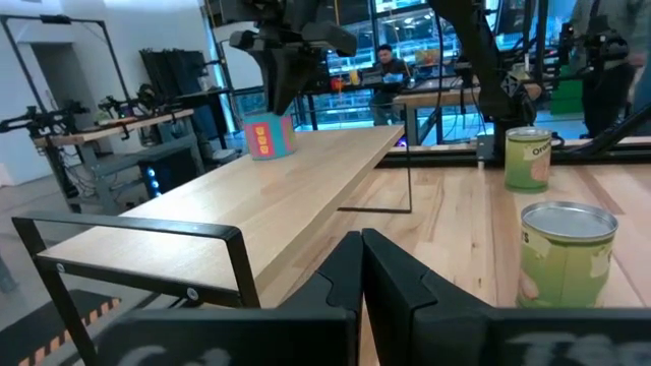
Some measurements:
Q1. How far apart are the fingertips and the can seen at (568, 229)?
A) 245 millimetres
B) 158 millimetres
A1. A

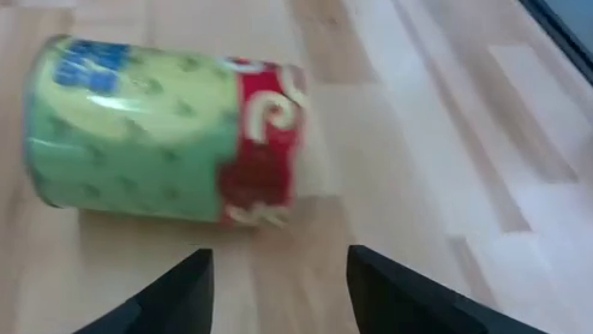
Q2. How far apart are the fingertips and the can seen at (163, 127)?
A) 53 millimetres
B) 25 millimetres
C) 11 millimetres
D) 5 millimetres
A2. A

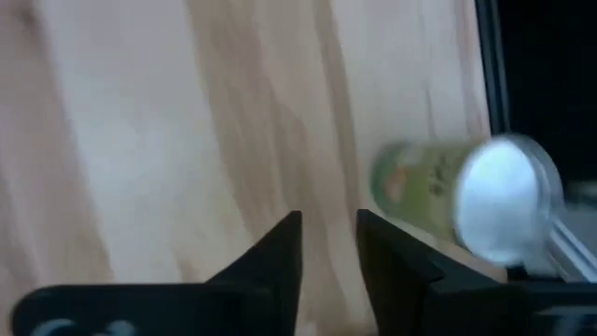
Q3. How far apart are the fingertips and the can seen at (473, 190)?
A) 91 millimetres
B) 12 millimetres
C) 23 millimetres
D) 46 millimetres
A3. A

